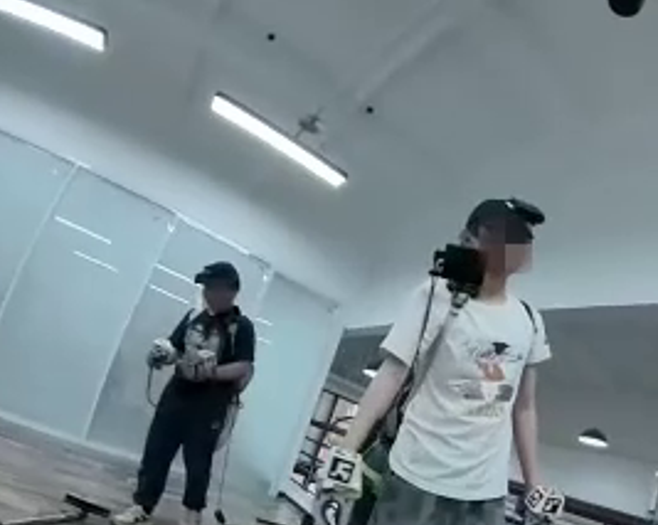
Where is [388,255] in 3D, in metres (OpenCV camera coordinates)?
(0.717, -0.104, 4.625)

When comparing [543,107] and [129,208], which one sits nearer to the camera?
[543,107]

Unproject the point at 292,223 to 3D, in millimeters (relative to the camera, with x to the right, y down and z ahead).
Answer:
(-427, -461, 4474)

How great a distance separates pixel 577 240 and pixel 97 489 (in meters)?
3.841

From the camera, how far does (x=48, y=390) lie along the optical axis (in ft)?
9.583

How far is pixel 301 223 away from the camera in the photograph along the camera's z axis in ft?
14.830

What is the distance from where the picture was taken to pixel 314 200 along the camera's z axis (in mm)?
4607

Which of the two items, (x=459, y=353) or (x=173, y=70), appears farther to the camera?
(x=173, y=70)

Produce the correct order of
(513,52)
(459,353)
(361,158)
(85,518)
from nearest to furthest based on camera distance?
(459,353) → (85,518) → (513,52) → (361,158)

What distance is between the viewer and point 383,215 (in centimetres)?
487.2

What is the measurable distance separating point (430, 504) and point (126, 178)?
401.6cm

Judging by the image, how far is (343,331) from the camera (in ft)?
14.753

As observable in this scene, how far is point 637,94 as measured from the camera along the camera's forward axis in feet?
7.801

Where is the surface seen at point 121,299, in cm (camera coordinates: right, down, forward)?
(-200.3, 26.7, 344.9)

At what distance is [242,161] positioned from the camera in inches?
169.68

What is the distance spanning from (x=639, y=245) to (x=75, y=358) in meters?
4.589

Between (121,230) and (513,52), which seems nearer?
(513,52)

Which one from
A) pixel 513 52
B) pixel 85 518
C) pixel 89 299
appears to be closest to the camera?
pixel 85 518

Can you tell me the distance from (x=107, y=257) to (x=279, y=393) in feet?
7.440

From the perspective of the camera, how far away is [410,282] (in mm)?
3883

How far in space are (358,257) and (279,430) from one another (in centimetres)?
232.7

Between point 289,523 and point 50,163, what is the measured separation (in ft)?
13.603

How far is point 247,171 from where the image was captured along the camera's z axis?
4.327 m
